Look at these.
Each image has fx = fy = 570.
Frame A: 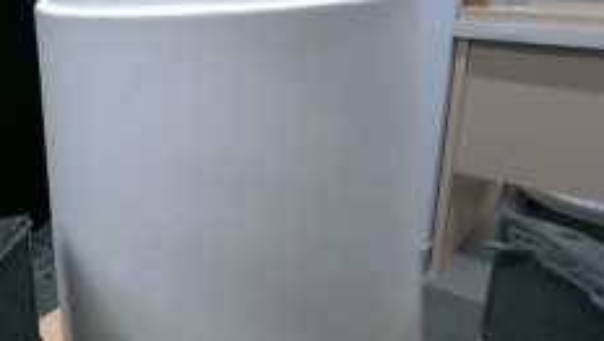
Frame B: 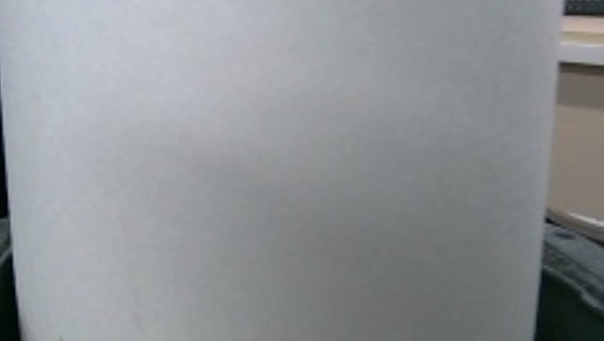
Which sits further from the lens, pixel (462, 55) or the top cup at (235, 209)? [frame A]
pixel (462, 55)

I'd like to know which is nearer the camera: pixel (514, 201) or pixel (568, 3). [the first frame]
pixel (568, 3)

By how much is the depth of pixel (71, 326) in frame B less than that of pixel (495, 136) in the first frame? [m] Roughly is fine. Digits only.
1.5

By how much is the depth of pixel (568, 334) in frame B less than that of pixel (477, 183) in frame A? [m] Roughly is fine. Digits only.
1.8

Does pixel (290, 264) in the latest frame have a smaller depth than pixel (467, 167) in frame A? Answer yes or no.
Yes

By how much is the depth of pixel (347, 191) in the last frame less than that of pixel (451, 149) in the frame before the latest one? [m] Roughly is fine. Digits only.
1.5

